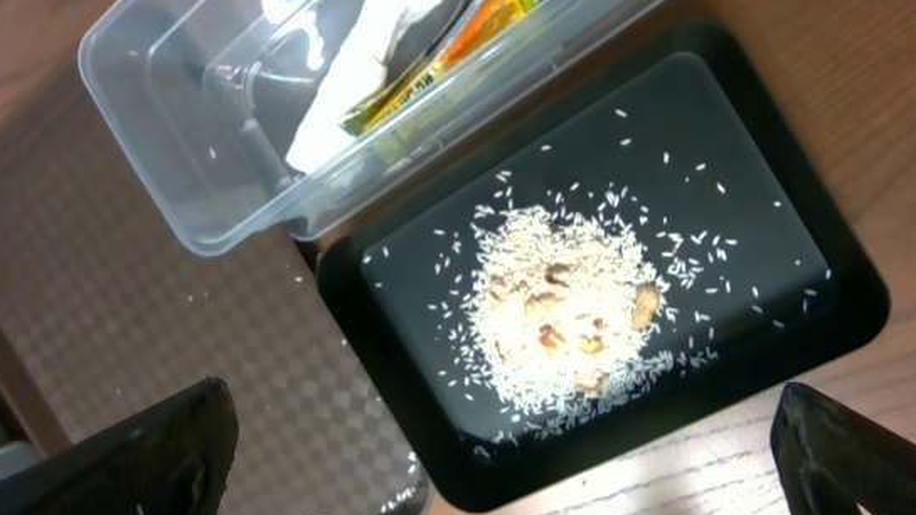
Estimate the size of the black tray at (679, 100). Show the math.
True span ≈ 28.3 cm
Opposite edges: (394, 412), (807, 162)
Span in the image = √((807 − 394)² + (412 − 162)²) = 483 px
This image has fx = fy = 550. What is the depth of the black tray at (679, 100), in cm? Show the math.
Depth = focal length × true span / span in the image = 550 × 28.3 / 483 = 32.2 cm
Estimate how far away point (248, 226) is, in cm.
26.8
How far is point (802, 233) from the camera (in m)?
0.300
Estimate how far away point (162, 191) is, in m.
0.272
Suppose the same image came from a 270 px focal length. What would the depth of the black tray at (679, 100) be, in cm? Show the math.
Depth = focal length × true span / span in the image = 270 × 28.3 / 483 = 15.8 cm
